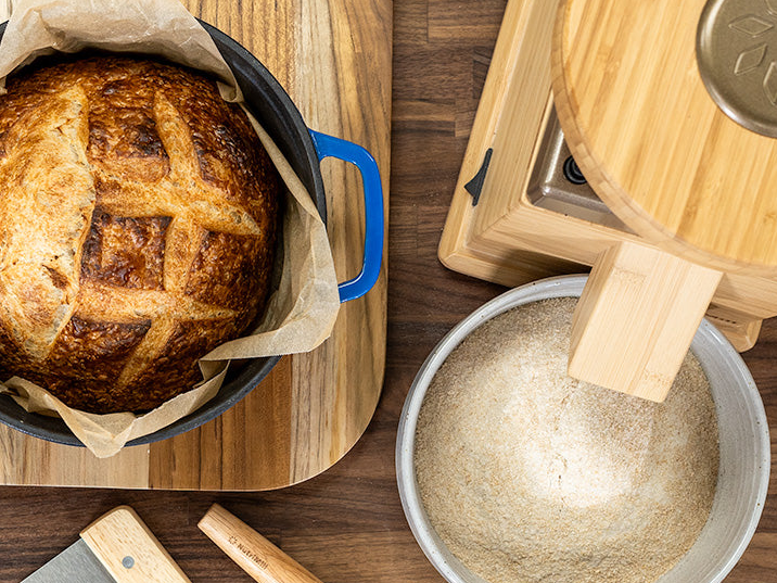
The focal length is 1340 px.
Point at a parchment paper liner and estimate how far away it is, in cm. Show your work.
Pixel: (115, 24)
Opposite edges: (22, 1), (218, 385)
Size in the image = √((218 − 22)² + (385 − 1)²) = 431 px
Real size ≈ 20.7 cm
Distance = focal length × real size ÷ size in the image = 1340 × 20.7 ÷ 431 = 64.4 cm
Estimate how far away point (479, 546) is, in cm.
72.5
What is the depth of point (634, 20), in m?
0.524
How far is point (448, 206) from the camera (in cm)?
76.4
